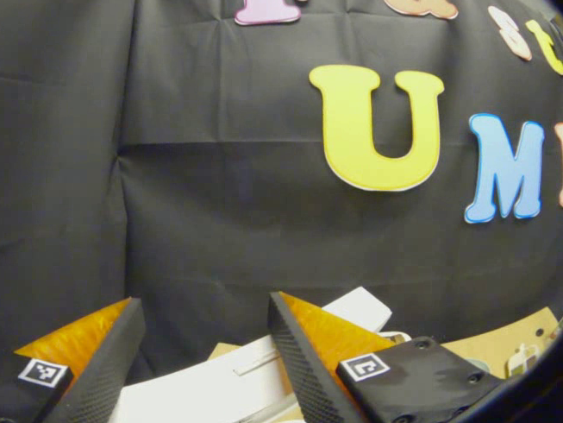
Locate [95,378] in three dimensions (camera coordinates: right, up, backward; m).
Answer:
(-0.057, -0.071, -0.064)

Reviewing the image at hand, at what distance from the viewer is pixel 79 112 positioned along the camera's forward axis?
51.8cm

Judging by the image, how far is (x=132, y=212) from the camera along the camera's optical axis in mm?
704

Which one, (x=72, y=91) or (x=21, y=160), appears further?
(x=72, y=91)

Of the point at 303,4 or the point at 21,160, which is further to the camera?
the point at 303,4

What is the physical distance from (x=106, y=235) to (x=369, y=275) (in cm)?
72.7

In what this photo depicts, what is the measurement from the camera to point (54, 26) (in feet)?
1.152

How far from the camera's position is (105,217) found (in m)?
0.657

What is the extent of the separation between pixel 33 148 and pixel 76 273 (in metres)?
0.382

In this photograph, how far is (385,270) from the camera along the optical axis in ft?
2.205

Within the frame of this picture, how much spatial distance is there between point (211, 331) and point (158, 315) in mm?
175

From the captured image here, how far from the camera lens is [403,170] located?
0.616m

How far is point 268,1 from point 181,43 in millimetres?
317

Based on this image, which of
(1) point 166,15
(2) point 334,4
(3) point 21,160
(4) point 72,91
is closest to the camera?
(3) point 21,160

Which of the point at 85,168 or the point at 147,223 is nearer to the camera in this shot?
the point at 85,168

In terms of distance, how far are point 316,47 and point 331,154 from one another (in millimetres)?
324

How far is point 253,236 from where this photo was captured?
2.180 feet

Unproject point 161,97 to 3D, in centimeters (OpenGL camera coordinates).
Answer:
(-32.6, 36.6, -66.2)

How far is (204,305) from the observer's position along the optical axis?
70.3cm

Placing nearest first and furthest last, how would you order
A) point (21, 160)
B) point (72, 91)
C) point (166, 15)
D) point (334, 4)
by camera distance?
point (21, 160)
point (72, 91)
point (334, 4)
point (166, 15)

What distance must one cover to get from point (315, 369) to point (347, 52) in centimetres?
74.0

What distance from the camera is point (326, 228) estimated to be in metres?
0.653

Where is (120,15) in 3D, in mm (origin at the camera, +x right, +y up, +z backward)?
(-480, 744, -572)
